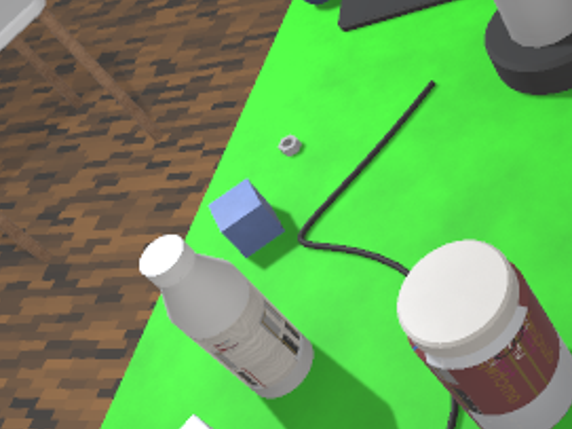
The z-distance from the camera to the jar @ 488,341 is 19.2 inches.
From the camera's viewpoint, the closer of the spot at 475,356 and the spot at 241,83 is the spot at 475,356.
Seen from the camera, the spot at 556,89 lies at a depth of 28.1 inches.
The camera is separated from the spot at 184,408 by 28.6 inches.
